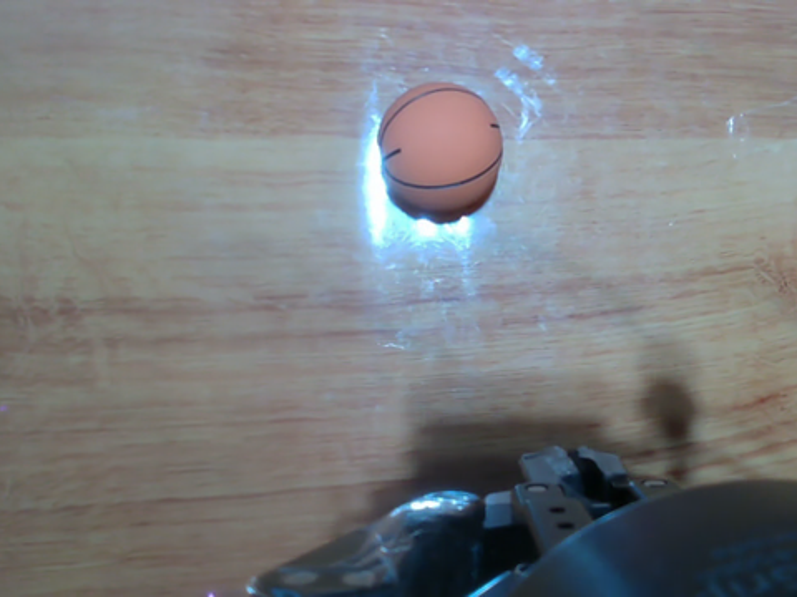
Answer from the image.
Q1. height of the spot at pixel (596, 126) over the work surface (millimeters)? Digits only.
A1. 0

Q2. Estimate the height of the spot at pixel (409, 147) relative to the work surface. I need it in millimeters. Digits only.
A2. 55

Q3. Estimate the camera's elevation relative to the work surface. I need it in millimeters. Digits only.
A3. 391

